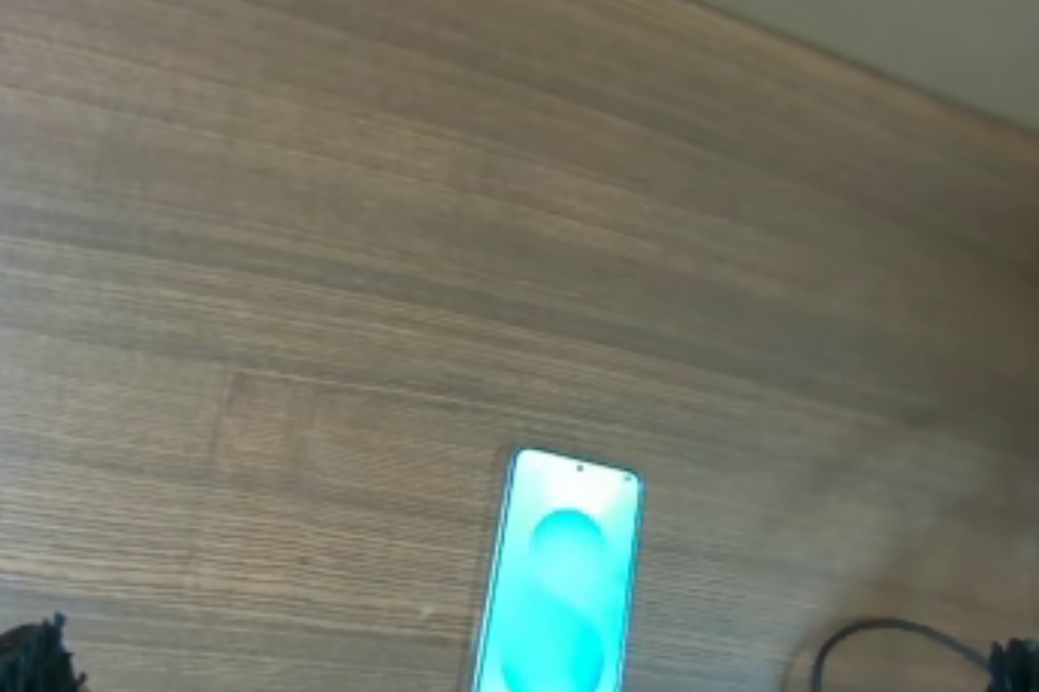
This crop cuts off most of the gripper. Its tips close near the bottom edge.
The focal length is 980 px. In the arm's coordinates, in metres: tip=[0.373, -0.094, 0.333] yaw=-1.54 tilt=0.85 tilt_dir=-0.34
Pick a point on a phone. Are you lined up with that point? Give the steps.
Phone: at (548, 660)
Where the gripper would land, going straight down: (224, 662)
Gap right in the picture ≈ 0.143 m
Gap up in the picture ≈ 0.003 m
Picture right, in the arm's axes = (cos(yaw), sin(yaw)) = (cos(-1.54), sin(-1.54)) = (0.031, -1.000)
Picture up, in the arm's axes = (-sin(yaw), cos(yaw)) = (1.000, 0.031)
Move = gap right · picture right + gap up · picture up = 0.143 · (0.031, -1.000) + 0.003 · (1.000, 0.031) = (0.007, -0.143) m
Target = tip + move = (0.373, -0.094) + (0.007, -0.143) = (0.380, -0.237) m
Distance to move = √(0.007² + (-0.143)²) = 0.143 m
Lined up (within 0.02 m)? 0.143 ≥ 0.02, so no
